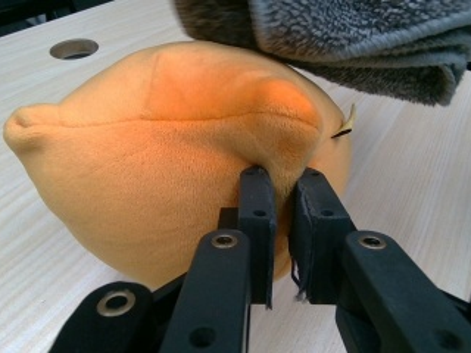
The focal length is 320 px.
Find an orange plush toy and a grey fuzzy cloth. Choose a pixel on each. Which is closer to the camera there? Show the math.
Orange plush toy: pixel (197, 111), depth ≈ 10.1 cm
Grey fuzzy cloth: pixel (393, 47), depth ≈ 13.2 cm
Compare the depths: 10.1 < 13.2
Answer: orange plush toy
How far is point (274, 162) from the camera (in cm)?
9.9
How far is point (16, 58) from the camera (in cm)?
33.2
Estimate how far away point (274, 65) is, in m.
0.119
